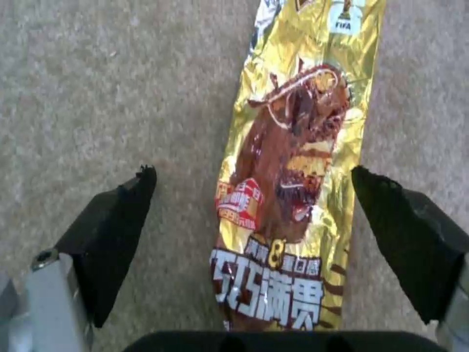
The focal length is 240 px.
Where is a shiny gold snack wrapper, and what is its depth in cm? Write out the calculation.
Location: (284, 198)
Edge pixels: (225, 153), (350, 171)
Apparent size = √((350 - 225)² + (171 - 153)²) = 126 px
Real size ≈ 6.8 cm
Distance = focal length · real size / apparent size = 240 · 6.8 / 126 = 13.0 cm
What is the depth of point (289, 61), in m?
0.141
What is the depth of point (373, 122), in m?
0.164
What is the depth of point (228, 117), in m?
0.143
